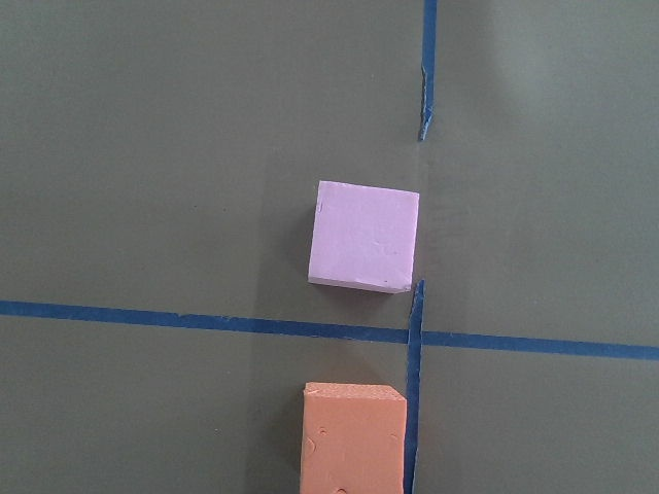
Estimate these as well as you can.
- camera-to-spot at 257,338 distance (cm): 33.8
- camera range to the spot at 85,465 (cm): 32.3
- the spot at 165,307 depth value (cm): 33.9
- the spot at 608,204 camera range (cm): 35.7
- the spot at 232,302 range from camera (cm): 34.1
